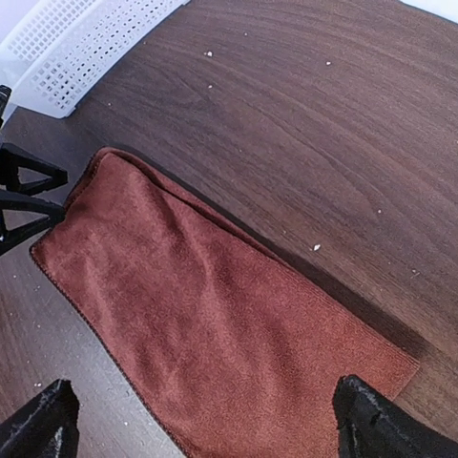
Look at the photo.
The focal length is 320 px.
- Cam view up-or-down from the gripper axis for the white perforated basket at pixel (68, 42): up
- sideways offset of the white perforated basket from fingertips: 16 centimetres to the left
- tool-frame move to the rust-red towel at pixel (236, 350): 2 centimetres to the right / 7 centimetres down / 9 centimetres forward
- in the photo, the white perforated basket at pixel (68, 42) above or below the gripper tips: above
